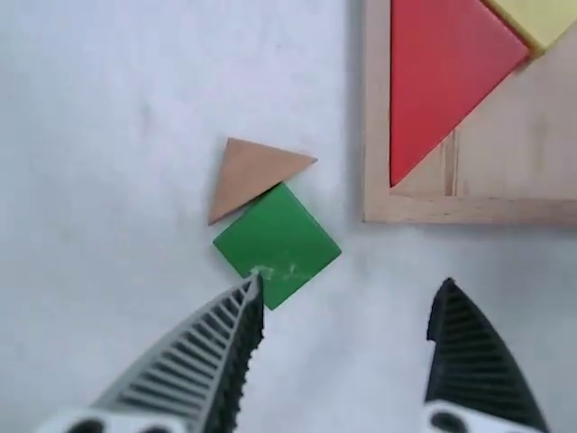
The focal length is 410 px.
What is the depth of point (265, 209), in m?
0.148
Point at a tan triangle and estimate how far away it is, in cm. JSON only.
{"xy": [253, 171], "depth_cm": 14.8}
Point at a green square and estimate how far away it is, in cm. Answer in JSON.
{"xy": [279, 242], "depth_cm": 14.9}
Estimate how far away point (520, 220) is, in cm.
14.2
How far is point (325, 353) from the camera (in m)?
0.158
